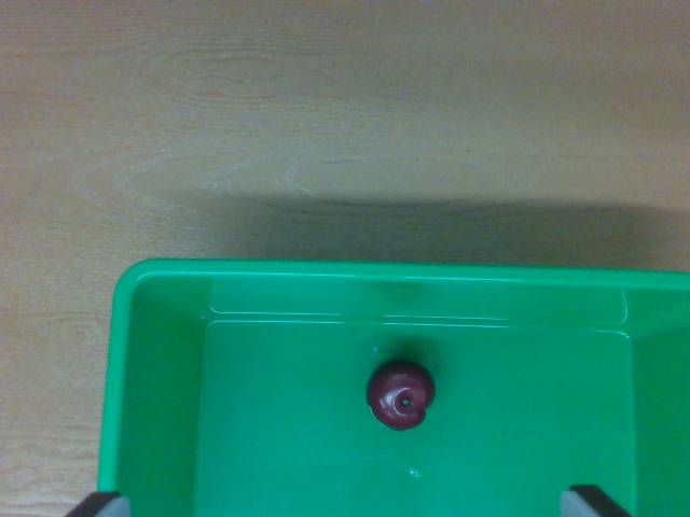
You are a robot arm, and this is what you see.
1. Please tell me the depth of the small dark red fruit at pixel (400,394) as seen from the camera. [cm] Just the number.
47.9
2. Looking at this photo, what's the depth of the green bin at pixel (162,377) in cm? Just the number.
45.6
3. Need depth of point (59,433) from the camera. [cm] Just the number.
52.7
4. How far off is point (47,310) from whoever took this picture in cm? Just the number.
53.9
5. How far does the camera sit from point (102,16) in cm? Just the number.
57.4
